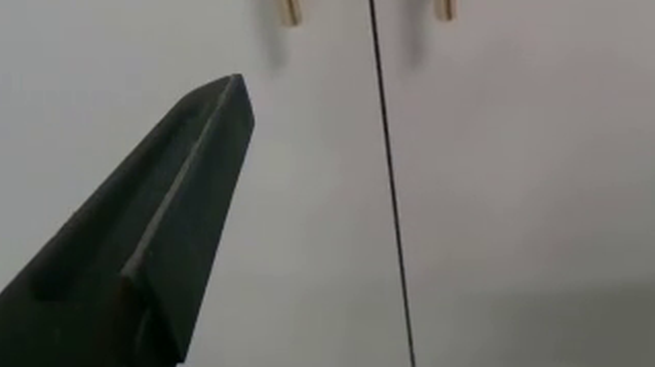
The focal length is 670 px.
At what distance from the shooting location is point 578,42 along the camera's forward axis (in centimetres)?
35.5

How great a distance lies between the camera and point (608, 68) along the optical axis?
366 millimetres

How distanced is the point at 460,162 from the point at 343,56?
109mm

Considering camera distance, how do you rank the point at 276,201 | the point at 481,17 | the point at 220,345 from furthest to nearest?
the point at 220,345, the point at 276,201, the point at 481,17

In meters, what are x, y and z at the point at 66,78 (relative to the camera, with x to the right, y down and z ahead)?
(-0.141, -0.059, 0.395)

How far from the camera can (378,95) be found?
1.283ft

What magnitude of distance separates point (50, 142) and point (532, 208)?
12.08 inches

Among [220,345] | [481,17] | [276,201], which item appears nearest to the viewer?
[481,17]

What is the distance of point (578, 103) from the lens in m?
0.385

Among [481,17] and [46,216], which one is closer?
[481,17]

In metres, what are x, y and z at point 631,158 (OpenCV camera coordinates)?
(0.199, -0.015, 0.414)

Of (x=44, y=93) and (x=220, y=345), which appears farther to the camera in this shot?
(x=220, y=345)

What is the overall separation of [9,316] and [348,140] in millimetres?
337

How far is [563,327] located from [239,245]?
279mm

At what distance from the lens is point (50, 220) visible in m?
0.477

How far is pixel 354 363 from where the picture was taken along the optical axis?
0.597 m

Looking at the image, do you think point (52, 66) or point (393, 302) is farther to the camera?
point (393, 302)

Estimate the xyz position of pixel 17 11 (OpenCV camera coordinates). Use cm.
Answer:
(-15.6, -8.9, 36.6)

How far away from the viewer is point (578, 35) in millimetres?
352

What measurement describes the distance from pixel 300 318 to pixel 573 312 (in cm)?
22.2

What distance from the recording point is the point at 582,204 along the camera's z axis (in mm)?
446

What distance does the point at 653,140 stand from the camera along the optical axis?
401 millimetres

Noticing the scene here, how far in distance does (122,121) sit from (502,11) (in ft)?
0.751
